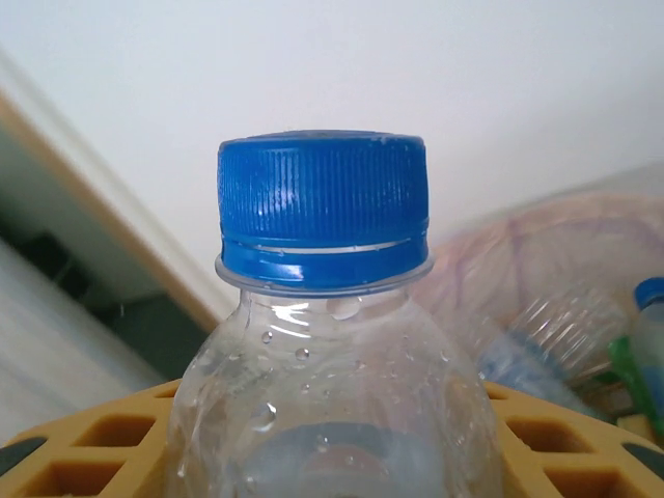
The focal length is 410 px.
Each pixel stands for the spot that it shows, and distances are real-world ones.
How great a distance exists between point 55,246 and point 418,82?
361.3cm

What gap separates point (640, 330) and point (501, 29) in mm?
294

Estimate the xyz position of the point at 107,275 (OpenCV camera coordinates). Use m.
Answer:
(-1.912, 0.249, 3.495)

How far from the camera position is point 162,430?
6.8 centimetres

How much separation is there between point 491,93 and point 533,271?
0.195 metres

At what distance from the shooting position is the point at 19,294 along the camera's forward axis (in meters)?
0.764

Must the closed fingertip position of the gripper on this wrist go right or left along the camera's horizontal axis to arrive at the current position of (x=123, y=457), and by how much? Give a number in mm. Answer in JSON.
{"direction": "left", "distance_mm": 31}

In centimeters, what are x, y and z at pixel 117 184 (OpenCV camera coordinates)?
(-34.6, -10.2, 66.4)

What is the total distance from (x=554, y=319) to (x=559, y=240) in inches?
3.62

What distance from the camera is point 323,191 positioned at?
0.064m

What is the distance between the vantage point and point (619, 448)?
62 millimetres

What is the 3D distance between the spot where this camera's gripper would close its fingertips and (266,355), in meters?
0.030

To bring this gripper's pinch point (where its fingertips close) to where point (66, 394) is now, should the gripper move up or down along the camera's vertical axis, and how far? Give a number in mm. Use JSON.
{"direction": "down", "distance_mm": 260}

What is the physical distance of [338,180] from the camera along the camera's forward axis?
0.064m

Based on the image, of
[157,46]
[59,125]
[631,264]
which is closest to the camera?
[631,264]

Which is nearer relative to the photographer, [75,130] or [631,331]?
[631,331]

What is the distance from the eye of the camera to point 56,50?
1.736ft

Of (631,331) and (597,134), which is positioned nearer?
(631,331)

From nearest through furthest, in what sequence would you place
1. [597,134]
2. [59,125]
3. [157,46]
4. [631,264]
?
[631,264] → [597,134] → [157,46] → [59,125]

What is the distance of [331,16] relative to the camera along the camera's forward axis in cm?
42.0

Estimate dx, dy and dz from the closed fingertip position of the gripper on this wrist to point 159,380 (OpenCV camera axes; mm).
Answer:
(-398, 278, 855)

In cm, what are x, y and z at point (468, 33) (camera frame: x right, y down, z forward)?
(13.7, -21.0, 40.0)

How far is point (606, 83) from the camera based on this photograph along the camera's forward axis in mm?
397

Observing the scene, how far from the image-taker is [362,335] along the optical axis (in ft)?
0.236

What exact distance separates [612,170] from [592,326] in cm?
19.7

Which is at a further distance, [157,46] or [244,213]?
[157,46]

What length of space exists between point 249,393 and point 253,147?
40mm
